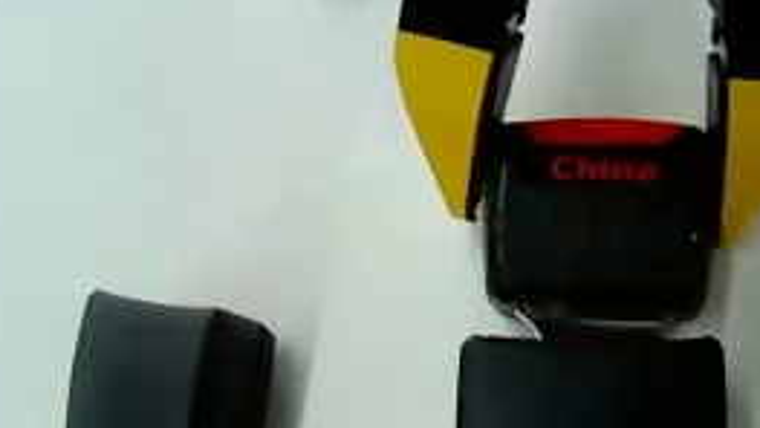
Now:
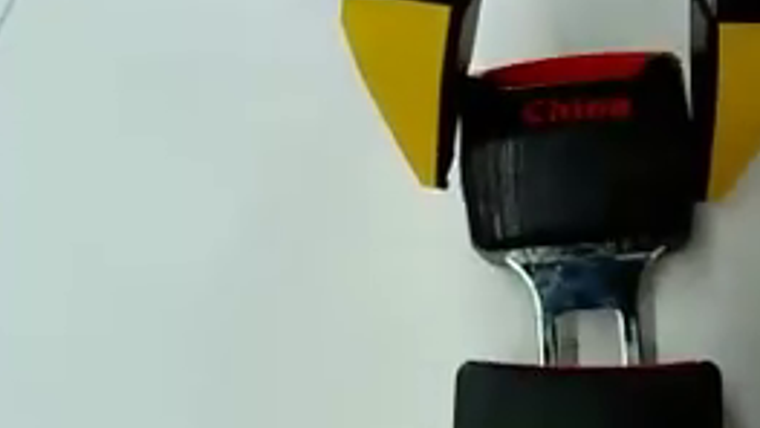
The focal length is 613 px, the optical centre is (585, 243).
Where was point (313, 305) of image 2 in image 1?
[82, 248]
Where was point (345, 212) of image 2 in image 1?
[117, 182]
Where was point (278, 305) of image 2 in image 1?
[65, 245]
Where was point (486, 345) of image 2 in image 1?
[165, 291]
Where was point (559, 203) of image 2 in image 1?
moved
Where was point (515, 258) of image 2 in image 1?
moved
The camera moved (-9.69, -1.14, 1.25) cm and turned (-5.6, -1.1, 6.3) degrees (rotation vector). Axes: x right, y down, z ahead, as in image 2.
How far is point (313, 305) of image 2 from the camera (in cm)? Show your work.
In image 1: (82, 248)
Lens distortion: too large to triangulate
Depth ≈ 14.8 cm
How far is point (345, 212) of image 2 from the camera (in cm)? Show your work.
In image 1: (117, 182)
Lens distortion: too large to triangulate
Depth ≈ 15.5 cm
